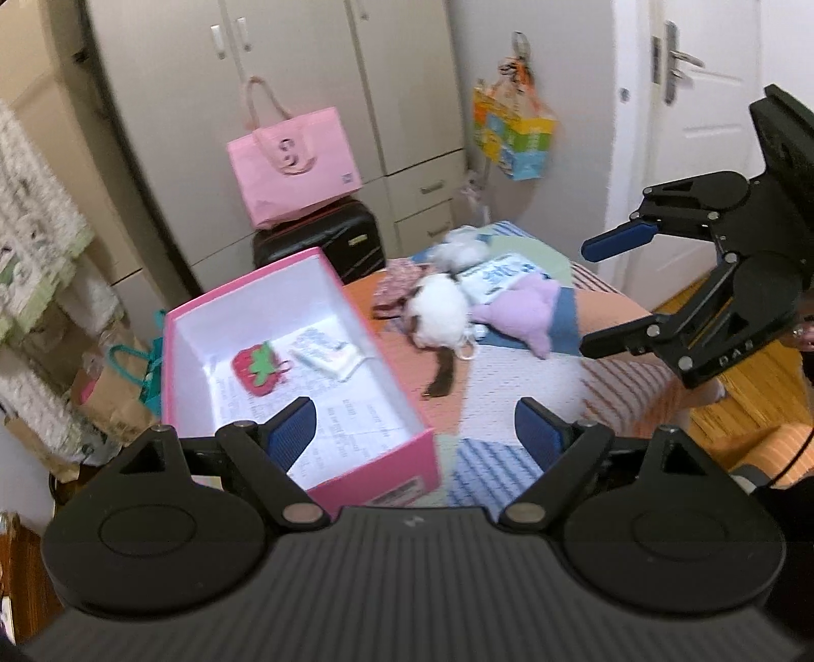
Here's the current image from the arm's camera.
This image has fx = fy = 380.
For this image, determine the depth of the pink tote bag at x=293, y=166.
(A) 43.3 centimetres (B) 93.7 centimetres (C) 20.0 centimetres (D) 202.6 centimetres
B

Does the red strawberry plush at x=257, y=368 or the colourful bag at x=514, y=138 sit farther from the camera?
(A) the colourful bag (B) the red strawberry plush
A

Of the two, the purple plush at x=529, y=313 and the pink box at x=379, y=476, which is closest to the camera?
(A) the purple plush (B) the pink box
B

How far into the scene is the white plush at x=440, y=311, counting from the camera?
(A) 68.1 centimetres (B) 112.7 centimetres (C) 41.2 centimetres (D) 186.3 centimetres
C

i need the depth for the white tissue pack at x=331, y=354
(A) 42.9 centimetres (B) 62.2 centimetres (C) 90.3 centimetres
A

